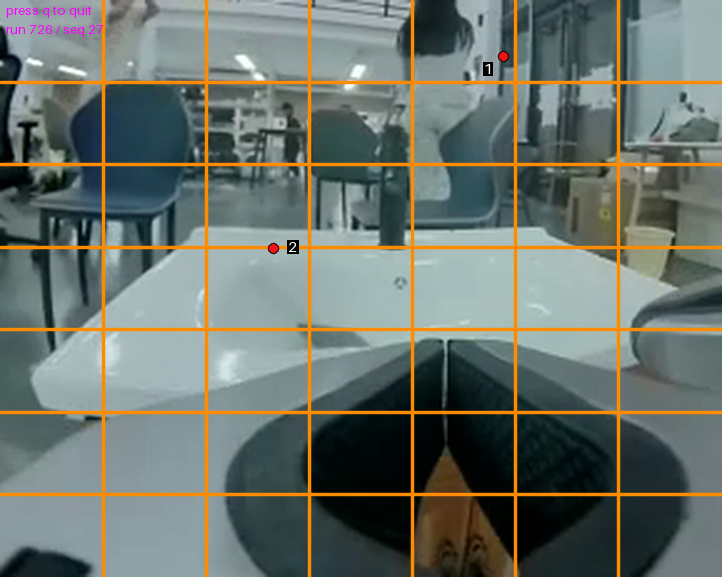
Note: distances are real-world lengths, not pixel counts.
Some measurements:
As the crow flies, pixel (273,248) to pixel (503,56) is 5.47 m.
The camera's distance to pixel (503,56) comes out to 4.43 m.
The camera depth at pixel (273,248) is 0.55 m.
